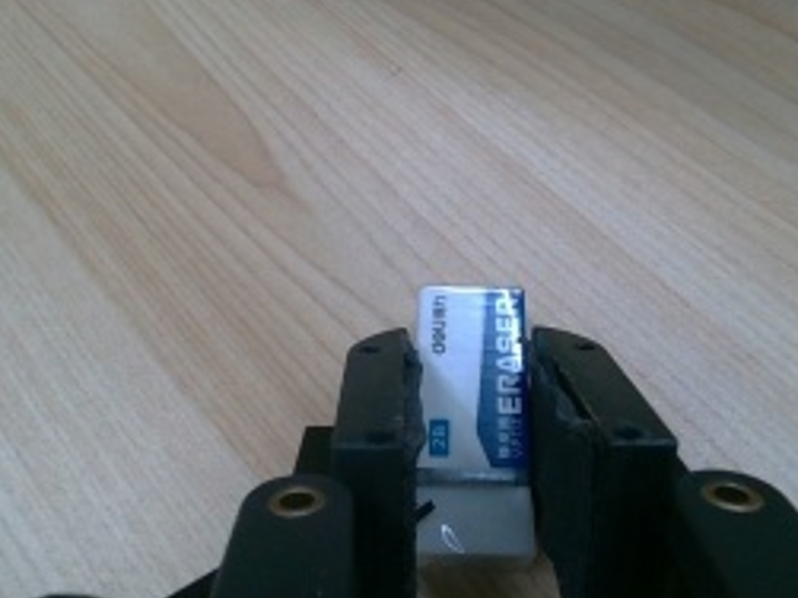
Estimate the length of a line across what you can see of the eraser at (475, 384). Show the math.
Actual size ~ 3.5 cm
Edges: (475, 287), (475, 558)
Size in the image = 558 - 287 = 271 px
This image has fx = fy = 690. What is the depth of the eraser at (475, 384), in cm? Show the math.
Distance from the camera = focal length * actual size / size in the image = 690 * 3.5 / 271 = 8.9 cm
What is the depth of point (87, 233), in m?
0.135
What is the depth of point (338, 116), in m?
0.146
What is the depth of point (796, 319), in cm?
11.9
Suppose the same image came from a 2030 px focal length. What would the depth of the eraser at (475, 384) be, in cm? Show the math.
Distance from the camera = focal length * actual size / size in the image = 2030 * 3.5 / 271 = 26.2 cm
